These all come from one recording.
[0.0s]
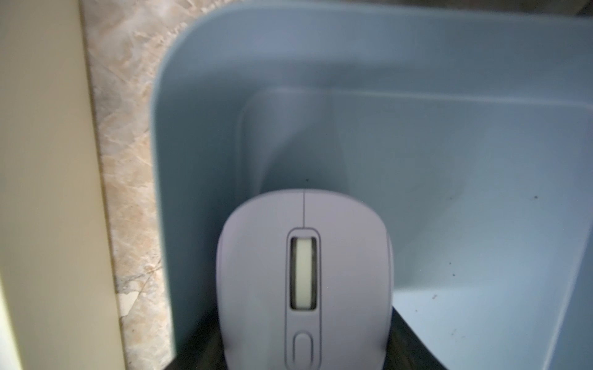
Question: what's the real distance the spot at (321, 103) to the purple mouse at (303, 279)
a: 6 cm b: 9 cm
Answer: a

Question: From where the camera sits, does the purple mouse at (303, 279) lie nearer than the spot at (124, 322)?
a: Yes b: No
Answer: a

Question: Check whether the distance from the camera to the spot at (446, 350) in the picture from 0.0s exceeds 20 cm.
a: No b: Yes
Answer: a

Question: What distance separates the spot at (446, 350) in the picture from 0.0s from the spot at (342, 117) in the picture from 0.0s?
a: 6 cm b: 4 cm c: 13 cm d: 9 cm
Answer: c

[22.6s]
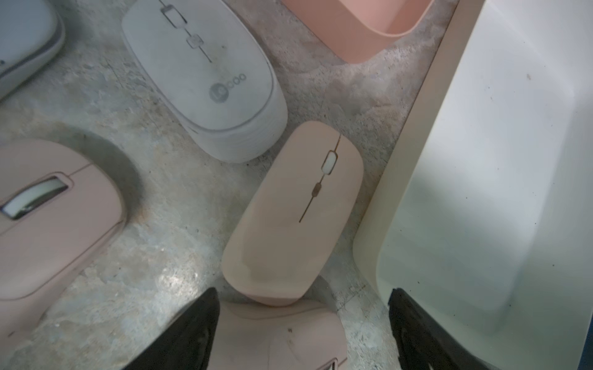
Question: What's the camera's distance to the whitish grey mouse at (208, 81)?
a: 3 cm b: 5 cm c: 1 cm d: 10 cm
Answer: d

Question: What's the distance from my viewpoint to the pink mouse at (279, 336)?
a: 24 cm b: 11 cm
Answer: b

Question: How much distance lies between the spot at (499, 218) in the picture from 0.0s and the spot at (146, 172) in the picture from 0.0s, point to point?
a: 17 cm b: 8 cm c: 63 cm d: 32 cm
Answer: a

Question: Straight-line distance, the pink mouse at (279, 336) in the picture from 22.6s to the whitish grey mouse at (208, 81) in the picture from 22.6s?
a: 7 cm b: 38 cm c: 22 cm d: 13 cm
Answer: d

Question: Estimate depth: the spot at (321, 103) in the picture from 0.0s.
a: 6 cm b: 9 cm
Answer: b

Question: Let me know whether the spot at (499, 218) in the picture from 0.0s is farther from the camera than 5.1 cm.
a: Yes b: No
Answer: a

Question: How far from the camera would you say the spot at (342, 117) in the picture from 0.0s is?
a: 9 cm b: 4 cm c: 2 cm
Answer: a

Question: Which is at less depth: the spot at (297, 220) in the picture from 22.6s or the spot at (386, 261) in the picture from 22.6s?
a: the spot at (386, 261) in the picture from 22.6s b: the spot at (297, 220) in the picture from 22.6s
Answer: b

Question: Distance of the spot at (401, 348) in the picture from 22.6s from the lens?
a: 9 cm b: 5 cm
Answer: a

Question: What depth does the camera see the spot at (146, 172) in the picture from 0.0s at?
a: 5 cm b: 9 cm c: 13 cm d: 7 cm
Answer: b

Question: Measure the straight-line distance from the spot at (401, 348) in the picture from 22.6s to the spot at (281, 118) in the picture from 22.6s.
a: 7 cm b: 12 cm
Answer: b

